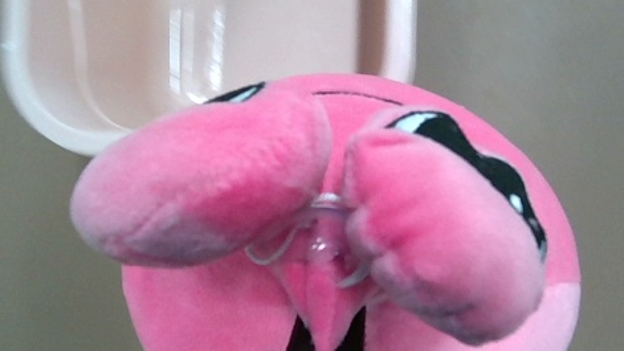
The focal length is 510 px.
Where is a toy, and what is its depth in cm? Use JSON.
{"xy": [317, 196], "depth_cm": 14.4}
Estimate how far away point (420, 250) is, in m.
0.12
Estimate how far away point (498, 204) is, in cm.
12.9
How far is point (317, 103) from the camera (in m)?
0.15
